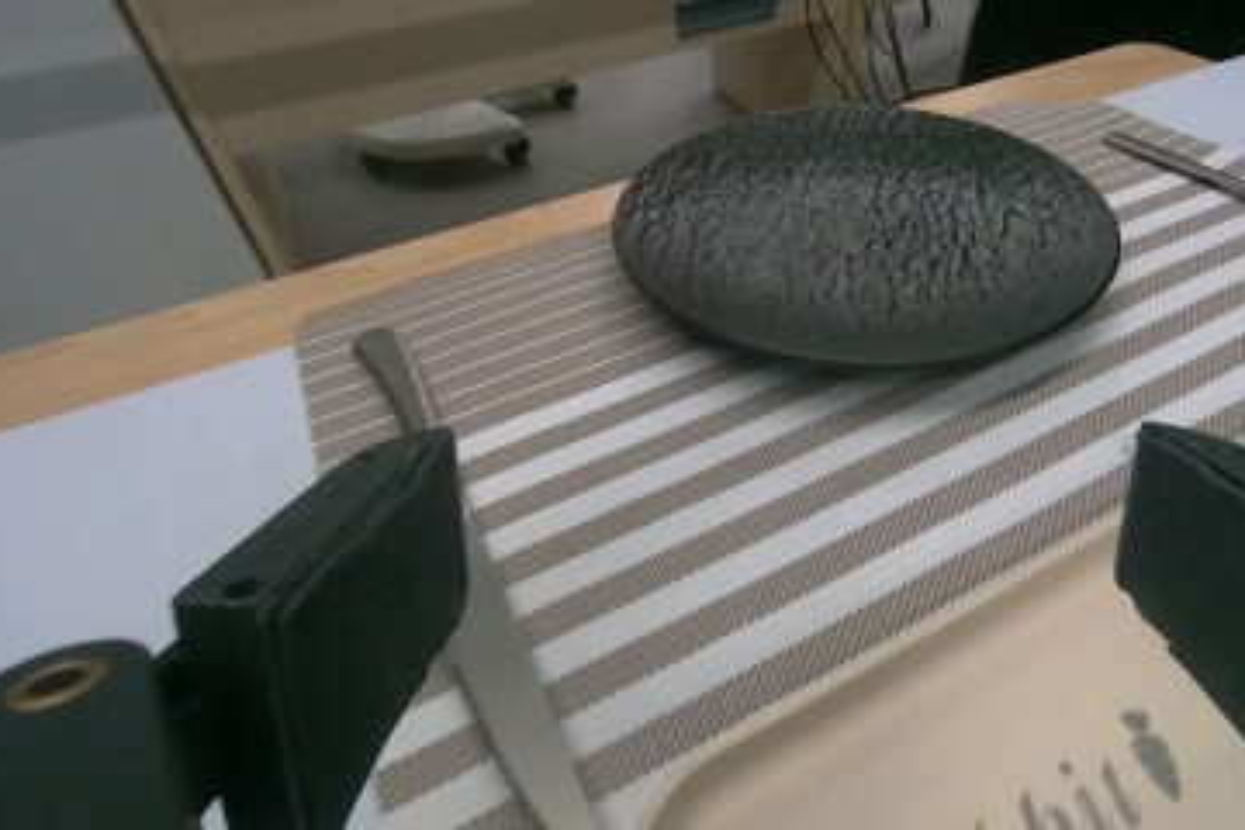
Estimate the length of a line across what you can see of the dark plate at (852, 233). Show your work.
Actual span ≈ 19.9 cm
Edges: (617, 236), (1115, 236)
Span in pixels = 1115 − 617 = 498 px
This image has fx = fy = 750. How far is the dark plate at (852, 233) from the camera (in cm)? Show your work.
Depth = focal length × actual span ÷ span in pixels = 750 × 19.9 ÷ 498 = 30.0 cm
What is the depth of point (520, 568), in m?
0.221
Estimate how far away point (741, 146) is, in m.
0.370
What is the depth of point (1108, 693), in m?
0.184
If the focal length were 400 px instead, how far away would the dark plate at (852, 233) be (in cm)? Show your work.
Depth = focal length × actual span ÷ span in pixels = 400 × 19.9 ÷ 498 = 16.0 cm
